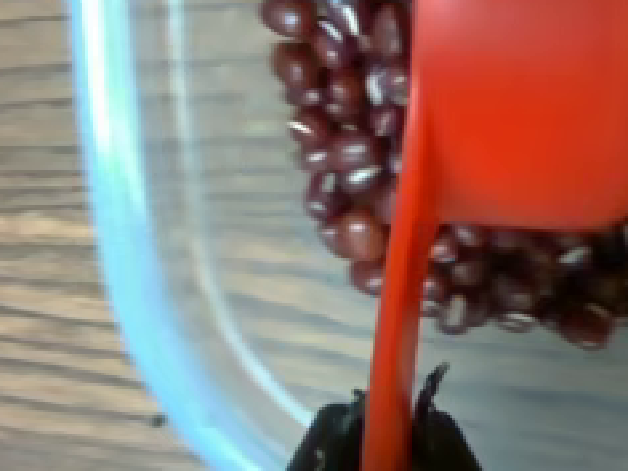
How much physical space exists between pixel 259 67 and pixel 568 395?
88 millimetres

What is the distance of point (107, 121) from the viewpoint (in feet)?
0.590

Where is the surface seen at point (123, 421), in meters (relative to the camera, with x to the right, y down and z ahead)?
(-0.041, 0.041, 0.204)

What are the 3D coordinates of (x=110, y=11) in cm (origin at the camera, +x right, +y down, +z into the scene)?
(-4.0, -4.5, 17.2)

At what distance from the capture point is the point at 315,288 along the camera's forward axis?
179mm

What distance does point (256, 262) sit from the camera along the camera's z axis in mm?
182

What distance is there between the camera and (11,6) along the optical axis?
184 millimetres

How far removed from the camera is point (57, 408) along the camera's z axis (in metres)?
0.209

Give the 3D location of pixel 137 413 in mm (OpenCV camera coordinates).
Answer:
(-38, 39, 202)

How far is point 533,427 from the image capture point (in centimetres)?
17.3

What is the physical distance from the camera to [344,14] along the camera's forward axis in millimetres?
131

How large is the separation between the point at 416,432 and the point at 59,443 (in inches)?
5.70

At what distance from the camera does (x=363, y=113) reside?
5.32 inches

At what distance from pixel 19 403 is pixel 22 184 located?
5.2cm

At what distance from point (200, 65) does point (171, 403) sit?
0.074 m

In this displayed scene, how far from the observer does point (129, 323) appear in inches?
7.64
